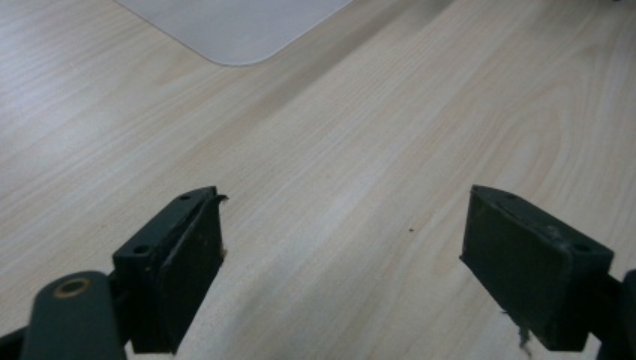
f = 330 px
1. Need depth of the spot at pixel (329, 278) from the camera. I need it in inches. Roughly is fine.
about 5 inches
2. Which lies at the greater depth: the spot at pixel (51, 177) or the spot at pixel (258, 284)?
the spot at pixel (51, 177)
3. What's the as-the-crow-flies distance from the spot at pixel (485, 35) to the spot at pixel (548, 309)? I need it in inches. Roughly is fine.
about 8 inches
